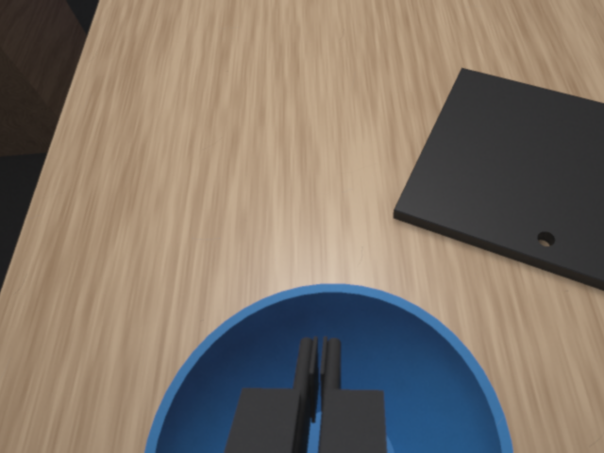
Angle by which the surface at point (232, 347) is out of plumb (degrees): 19
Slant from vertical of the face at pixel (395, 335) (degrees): 25
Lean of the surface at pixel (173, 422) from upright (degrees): 12
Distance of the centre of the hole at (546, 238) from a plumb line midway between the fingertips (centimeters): 13.5
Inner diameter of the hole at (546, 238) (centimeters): 0.9
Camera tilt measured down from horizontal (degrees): 58
